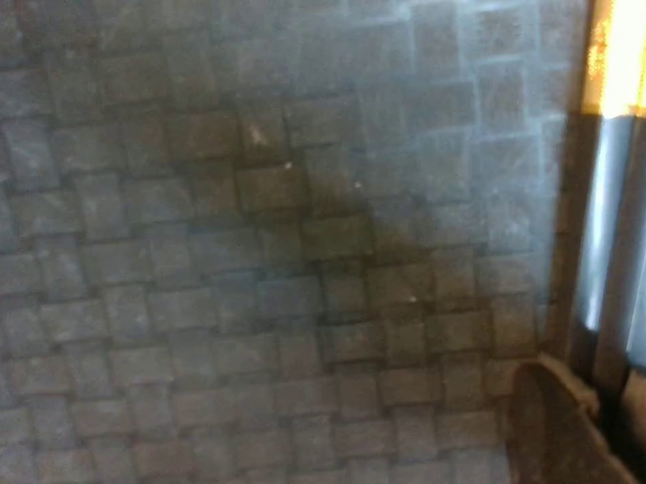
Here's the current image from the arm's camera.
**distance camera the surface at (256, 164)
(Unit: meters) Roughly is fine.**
0.12 m

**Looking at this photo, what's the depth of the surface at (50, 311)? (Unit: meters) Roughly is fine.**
0.12 m

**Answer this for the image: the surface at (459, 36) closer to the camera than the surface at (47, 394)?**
yes

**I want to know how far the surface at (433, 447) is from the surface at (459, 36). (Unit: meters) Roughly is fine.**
0.08 m

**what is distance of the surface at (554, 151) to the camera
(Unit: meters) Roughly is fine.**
0.11 m

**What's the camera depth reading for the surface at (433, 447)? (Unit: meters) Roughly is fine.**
0.13 m

